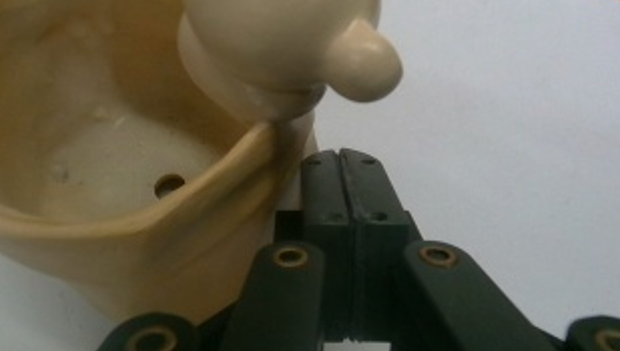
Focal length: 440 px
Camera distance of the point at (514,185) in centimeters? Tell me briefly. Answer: Somewhere near 15.3 cm.
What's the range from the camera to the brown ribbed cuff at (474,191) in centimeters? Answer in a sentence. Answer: This photo doesn't show any brown ribbed cuff.
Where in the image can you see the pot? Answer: (3,185)
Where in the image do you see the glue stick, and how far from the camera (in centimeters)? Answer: This photo doesn't show any glue stick.
